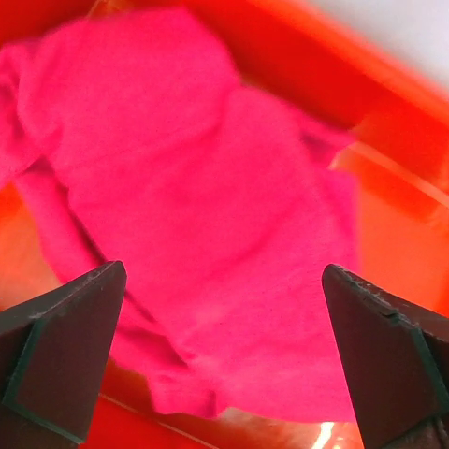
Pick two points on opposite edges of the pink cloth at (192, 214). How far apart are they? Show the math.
Actual size: about 20.3 cm
Opposite edges: (31, 211), (352, 217)
Size in the image = sqrt((352 - 31)^2 + (217 - 211)^2) = 321 px
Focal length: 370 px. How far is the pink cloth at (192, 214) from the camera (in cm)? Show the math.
Distance from the camera = focal length * actual size / size in the image = 370 * 20.3 / 321 = 23.4 cm
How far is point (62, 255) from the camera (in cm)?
22.3
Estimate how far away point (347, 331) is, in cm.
12.5
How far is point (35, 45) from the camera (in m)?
0.215
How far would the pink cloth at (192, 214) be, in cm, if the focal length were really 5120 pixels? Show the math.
Distance from the camera = focal length * actual size / size in the image = 5120 * 20.3 / 321 = 323.8 cm
